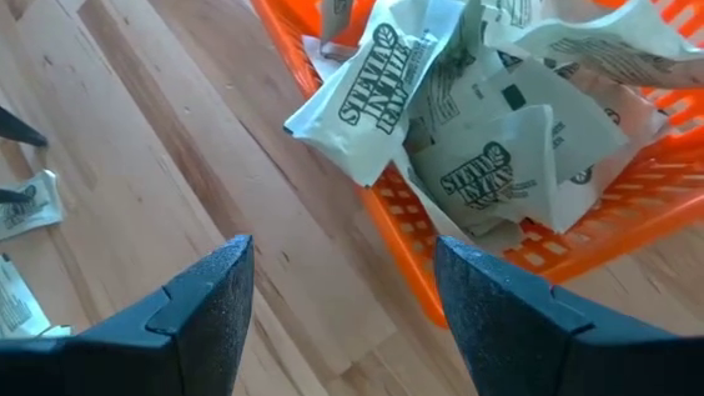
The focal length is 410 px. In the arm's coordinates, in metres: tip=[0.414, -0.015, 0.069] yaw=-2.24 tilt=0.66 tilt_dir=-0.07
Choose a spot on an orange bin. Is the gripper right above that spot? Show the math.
Orange bin: at (652, 202)
Where the gripper would land: (404, 252)
Offset right in the picture ~ 0.078 m
Offset up in the picture ~ 0.013 m
Picture right, in the arm's axes = (cos(yaw), sin(yaw)) = (cos(-2.24), sin(-2.24)) = (-0.620, -0.784)
Picture up, in the arm's axes = (-sin(yaw), cos(yaw)) = (0.784, -0.620)
Move = offset right * picture right + offset up * picture up = 0.078 * (-0.620, -0.784) + 0.013 * (0.784, -0.620) = (-0.038, -0.069) m
New position = tip + move = (0.414, -0.015) + (-0.038, -0.069) = (0.376, -0.084) m
Length of the move = sqrt((-0.038)**2 + (-0.069)**2) = 0.079 m
Lined up (within 0.02 m)? 0.079 >= 0.02, so no
